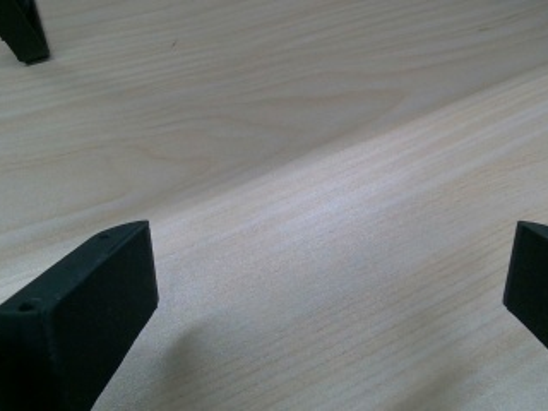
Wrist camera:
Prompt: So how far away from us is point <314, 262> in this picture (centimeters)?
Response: approximately 12.6 centimeters

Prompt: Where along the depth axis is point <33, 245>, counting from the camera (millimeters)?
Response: approximately 129 millimeters

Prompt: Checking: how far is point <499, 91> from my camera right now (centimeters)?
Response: approximately 18.6 centimeters

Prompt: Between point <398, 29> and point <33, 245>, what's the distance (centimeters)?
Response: approximately 21.6 centimeters

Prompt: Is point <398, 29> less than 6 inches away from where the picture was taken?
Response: no

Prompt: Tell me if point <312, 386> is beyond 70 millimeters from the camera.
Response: yes

